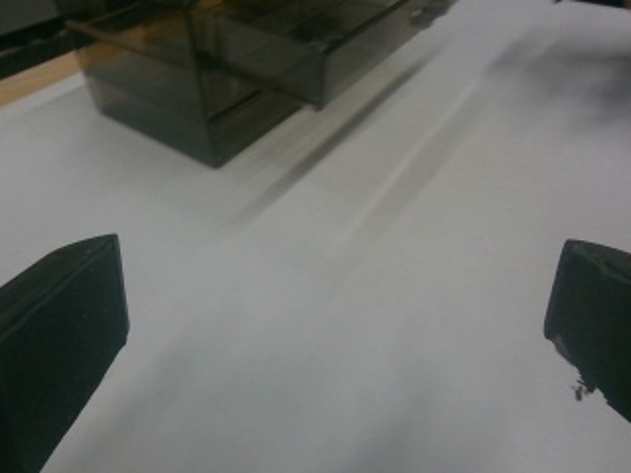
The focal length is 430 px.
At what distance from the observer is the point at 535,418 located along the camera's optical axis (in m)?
0.18

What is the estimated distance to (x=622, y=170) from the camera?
290 millimetres

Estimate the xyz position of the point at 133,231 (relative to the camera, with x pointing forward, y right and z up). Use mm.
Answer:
(244, -106, 3)

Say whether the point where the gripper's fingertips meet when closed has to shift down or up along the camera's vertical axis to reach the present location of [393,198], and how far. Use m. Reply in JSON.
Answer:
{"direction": "up", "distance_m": 0.031}

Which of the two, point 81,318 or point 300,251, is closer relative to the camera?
point 81,318

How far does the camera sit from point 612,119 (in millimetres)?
334

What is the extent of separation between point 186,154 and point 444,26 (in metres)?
0.32

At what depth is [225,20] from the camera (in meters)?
0.22

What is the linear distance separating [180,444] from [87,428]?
40 millimetres

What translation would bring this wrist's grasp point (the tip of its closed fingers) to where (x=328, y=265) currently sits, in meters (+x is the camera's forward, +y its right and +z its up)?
(0.116, 0.002, -0.008)

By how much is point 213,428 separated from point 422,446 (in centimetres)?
8.3

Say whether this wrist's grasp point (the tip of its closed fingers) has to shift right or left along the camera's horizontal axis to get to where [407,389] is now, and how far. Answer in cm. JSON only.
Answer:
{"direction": "right", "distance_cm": 3.5}

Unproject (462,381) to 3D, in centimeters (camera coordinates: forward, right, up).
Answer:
(18.7, 6.3, -6.3)

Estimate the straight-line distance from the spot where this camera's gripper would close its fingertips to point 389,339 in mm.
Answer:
100

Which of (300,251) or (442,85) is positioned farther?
(442,85)

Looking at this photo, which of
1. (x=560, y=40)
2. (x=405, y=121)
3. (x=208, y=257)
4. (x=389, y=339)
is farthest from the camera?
(x=560, y=40)

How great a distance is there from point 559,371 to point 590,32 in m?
0.41

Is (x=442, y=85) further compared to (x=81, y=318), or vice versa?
(x=442, y=85)

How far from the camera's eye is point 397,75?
37.7 centimetres

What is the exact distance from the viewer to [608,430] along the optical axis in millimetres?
175

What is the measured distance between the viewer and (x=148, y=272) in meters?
0.22

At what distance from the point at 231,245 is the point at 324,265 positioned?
5.3 cm

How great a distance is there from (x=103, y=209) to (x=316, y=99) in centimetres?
14.8

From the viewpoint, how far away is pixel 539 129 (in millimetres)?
323

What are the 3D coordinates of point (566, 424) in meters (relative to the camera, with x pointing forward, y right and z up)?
(0.176, 0.101, -0.076)

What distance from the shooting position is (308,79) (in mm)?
204

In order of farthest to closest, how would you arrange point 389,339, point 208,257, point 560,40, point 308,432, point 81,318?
point 560,40 → point 208,257 → point 389,339 → point 308,432 → point 81,318
